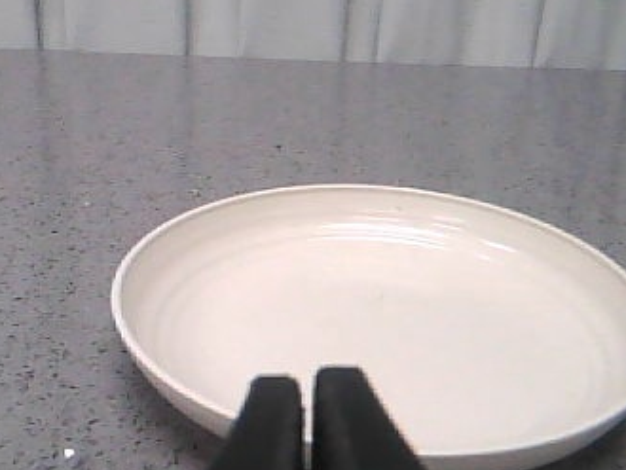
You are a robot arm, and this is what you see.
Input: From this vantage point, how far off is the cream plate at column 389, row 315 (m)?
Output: 0.379 m
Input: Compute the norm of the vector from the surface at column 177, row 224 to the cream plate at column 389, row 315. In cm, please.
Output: 9.8 cm
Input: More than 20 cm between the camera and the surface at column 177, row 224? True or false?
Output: True
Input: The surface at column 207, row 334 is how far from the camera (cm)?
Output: 35.7 cm
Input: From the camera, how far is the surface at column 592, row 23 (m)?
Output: 0.778 m
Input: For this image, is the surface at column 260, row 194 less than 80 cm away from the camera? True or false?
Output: True
